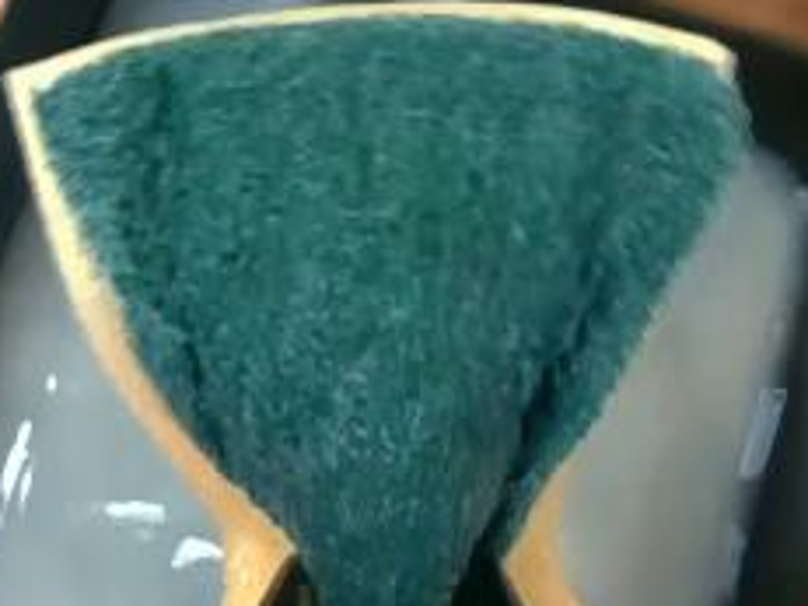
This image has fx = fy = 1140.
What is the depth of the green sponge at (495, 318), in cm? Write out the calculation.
True size ~ 4.4 cm
Edges: (215, 468), (709, 205)
Apparent size = sqrt((709 - 215)**2 + (468 - 205)**2) = 560 px
Depth = focal length * true size / apparent size = 1140 * 4.4 / 560 = 9.0 cm
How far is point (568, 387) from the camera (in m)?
0.090
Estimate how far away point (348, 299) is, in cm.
8.5
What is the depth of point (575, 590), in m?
0.242
